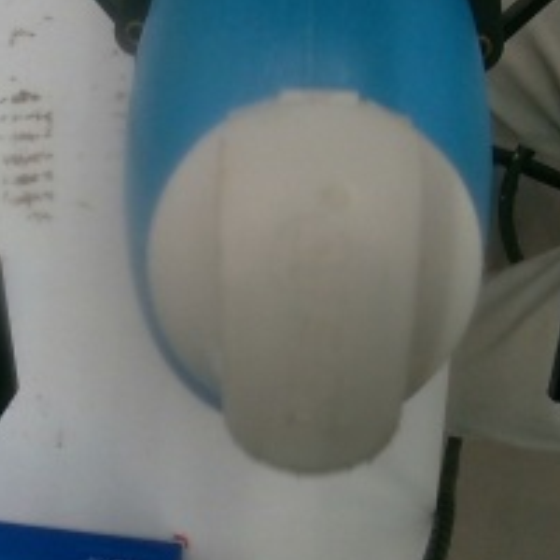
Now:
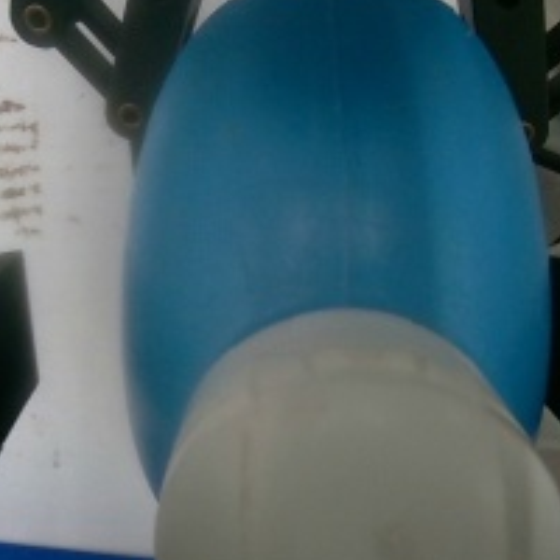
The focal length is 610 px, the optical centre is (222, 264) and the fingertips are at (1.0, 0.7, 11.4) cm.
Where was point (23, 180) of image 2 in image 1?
[37, 167]
